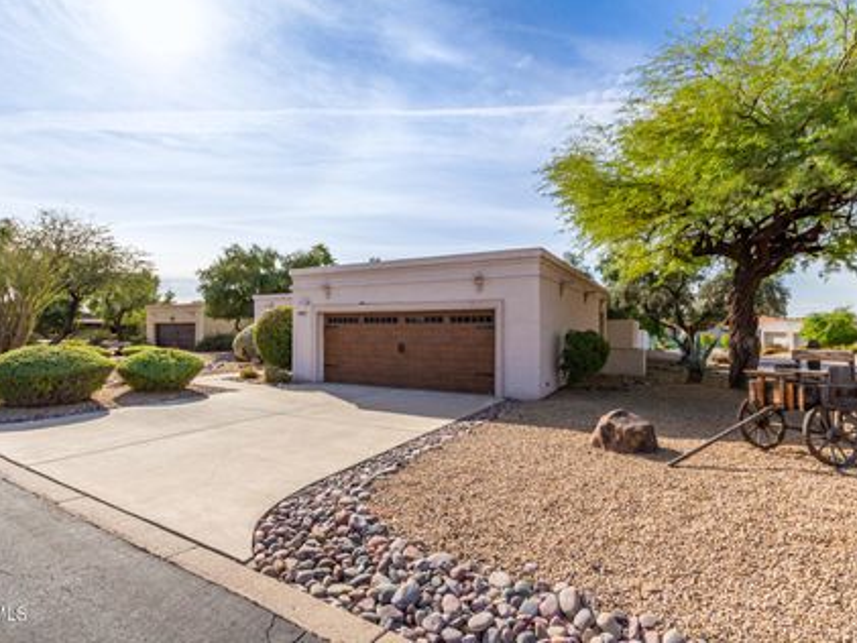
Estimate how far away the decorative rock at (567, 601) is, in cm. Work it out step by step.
Opposite edges: (569, 585), (569, 617)
Actual size ~ 19.4 cm
Size in pixels = 617 - 585 = 32 px
Focal length ~ 450 px
Depth = focal length * actual size / size in pixels = 450 * 19.4 / 32 = 272.8 cm
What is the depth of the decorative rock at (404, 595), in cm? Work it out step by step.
Opposite edges: (416, 580), (398, 608)
Actual size ~ 20.3 cm
Size in pixels = sqrt((416 - 398)**2 + (608 - 580)**2) = 33 px
Depth = focal length * actual size / size in pixels = 450 * 20.3 / 33 = 276.8 cm
